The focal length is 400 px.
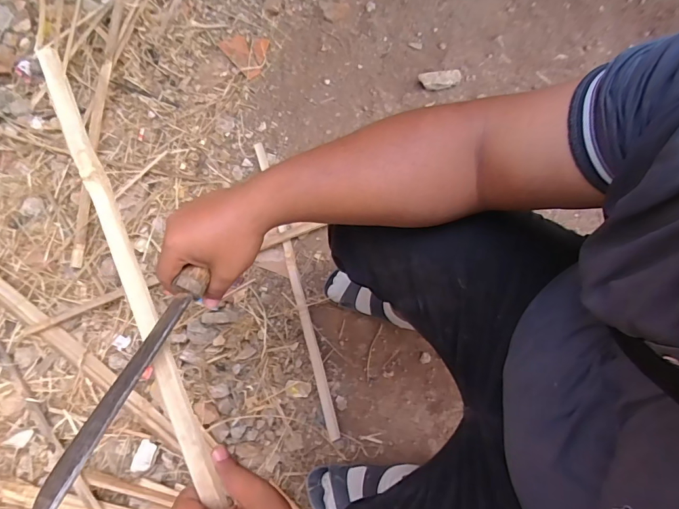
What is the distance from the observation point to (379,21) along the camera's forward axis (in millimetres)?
1066

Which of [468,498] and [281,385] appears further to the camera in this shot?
[281,385]

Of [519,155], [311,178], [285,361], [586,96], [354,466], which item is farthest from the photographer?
[285,361]

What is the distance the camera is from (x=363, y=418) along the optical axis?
2.594 ft

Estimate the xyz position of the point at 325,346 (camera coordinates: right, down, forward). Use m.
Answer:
(-0.030, 0.193, 0.838)

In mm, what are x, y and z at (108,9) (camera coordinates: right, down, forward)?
(-616, -654, 1069)

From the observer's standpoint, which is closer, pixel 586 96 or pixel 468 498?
pixel 586 96

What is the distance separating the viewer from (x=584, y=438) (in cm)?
30.1

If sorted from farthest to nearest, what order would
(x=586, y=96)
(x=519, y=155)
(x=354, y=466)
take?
(x=354, y=466) > (x=519, y=155) > (x=586, y=96)

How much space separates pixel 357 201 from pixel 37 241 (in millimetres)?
904

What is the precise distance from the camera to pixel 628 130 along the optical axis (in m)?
0.259

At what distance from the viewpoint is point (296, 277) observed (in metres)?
0.870

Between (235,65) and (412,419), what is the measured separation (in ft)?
3.204

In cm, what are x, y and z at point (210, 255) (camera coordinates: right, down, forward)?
(-12.4, 0.1, 38.3)

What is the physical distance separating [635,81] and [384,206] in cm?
19.9

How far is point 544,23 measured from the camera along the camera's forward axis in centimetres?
101.5

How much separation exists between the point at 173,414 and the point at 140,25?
108.1cm

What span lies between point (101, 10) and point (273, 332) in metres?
0.986

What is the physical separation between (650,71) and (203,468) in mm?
464

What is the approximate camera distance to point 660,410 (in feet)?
0.812

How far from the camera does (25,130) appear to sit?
1.006m

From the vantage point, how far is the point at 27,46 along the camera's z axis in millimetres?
1146

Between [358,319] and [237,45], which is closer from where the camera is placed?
[358,319]
